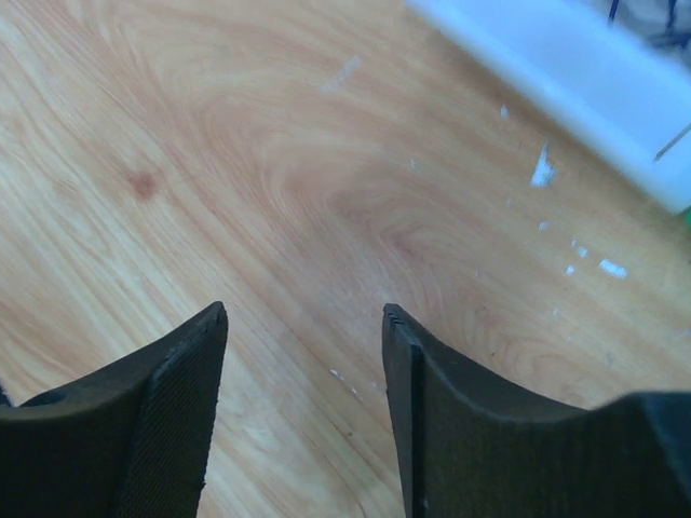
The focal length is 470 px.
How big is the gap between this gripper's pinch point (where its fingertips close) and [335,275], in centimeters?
3.9

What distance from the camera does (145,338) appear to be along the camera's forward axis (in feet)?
0.650

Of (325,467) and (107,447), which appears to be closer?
(107,447)

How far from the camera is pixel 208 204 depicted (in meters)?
0.205

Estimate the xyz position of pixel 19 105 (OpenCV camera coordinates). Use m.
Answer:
(-0.181, -0.085, 0.246)

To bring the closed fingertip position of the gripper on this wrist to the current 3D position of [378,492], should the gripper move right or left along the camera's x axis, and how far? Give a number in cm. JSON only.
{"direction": "right", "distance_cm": 2.4}

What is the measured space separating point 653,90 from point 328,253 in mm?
117

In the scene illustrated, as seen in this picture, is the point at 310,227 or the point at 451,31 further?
the point at 310,227

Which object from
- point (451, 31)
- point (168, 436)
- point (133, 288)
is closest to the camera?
point (168, 436)

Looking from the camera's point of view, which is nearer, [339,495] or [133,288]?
[339,495]

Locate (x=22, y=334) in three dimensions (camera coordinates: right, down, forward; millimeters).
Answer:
(-155, 36, 214)

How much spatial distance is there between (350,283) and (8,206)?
0.189m

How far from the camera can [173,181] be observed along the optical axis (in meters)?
0.212

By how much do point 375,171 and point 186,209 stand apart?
3.42 inches

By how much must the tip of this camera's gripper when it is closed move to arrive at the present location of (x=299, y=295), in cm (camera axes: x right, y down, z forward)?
(-0.6, -0.4, 3.8)

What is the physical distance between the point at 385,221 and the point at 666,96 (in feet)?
0.313

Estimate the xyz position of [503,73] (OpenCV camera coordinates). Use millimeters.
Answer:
(53, -63, 159)

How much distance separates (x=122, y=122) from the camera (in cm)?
22.6

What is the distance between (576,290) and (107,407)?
5.93 inches

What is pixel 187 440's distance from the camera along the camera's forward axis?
0.340ft

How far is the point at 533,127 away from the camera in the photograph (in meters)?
0.179

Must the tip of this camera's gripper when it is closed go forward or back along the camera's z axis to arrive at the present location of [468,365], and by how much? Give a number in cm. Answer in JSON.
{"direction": "back", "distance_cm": 5.2}

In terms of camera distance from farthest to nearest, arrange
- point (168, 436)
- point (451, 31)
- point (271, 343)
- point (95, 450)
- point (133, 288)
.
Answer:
point (133, 288), point (271, 343), point (451, 31), point (168, 436), point (95, 450)

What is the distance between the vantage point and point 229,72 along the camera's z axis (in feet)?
0.714

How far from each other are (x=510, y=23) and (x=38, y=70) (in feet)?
0.811

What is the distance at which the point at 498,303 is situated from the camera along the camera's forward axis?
0.169 meters

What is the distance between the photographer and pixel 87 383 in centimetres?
8.2
